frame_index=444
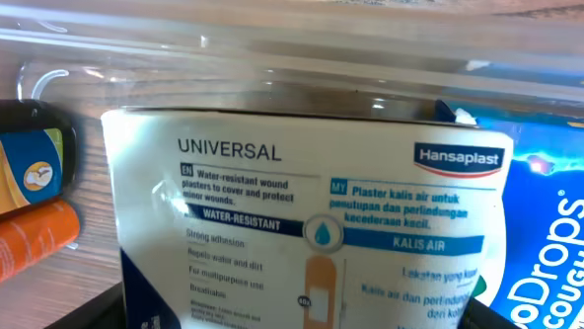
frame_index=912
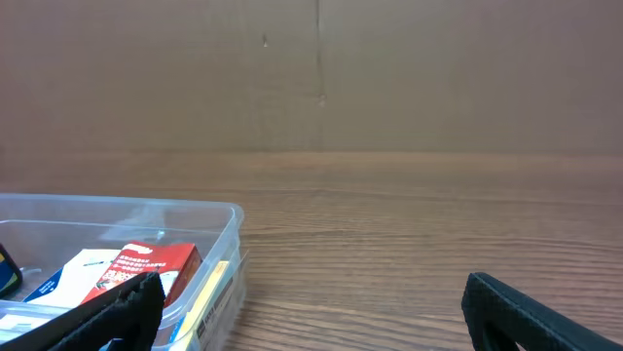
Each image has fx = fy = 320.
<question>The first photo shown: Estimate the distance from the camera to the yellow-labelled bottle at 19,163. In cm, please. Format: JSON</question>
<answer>{"value_cm": 14.2}</answer>
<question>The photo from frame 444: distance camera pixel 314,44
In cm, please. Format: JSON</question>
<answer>{"value_cm": 14.2}</answer>
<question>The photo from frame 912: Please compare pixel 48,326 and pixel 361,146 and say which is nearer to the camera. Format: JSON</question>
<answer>{"value": "pixel 48,326"}</answer>
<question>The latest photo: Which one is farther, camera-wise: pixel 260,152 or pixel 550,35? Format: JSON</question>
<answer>{"value": "pixel 260,152"}</answer>
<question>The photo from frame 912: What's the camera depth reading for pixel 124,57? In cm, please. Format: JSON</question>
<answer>{"value_cm": 63.4}</answer>
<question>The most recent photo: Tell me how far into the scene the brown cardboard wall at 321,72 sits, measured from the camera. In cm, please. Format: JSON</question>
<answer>{"value_cm": 58.3}</answer>
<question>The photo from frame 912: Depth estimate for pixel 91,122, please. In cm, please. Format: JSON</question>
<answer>{"value_cm": 71.6}</answer>
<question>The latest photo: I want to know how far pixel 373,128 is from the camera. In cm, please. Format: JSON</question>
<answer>{"value_cm": 61.1}</answer>
